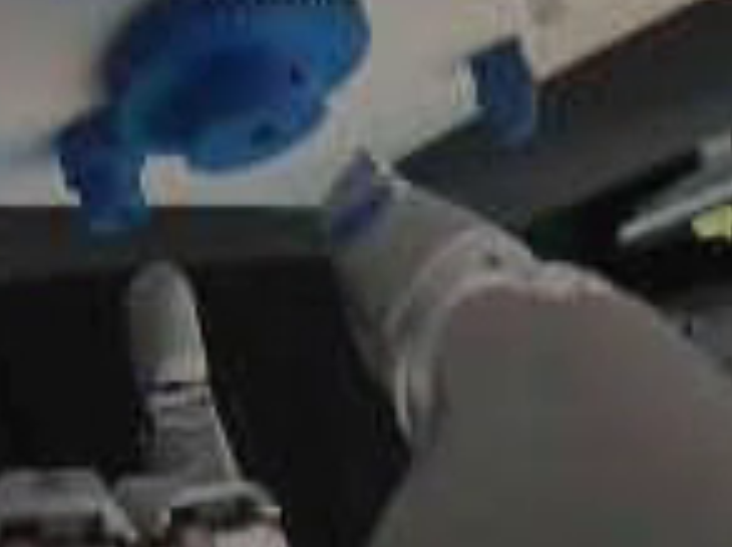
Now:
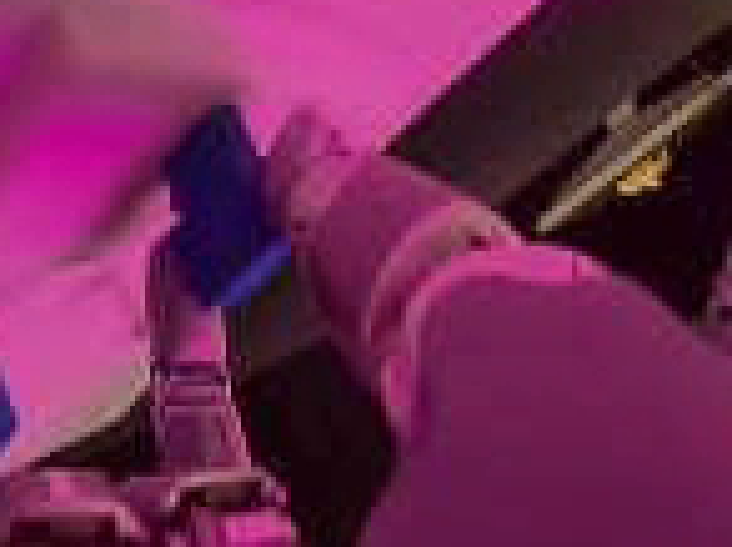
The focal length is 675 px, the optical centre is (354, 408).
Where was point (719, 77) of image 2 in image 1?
out of view
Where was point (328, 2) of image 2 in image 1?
out of view
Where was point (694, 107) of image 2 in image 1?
out of view
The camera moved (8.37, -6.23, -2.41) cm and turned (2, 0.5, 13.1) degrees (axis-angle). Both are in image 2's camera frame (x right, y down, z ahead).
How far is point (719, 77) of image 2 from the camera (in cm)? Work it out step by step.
Same point in image 1: out of view, so can't triangulate
Estimated depth ~ 125.3 cm
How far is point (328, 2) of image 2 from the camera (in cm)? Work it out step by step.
Same point in image 1: out of view, so can't triangulate
Estimated depth ~ 11.8 cm
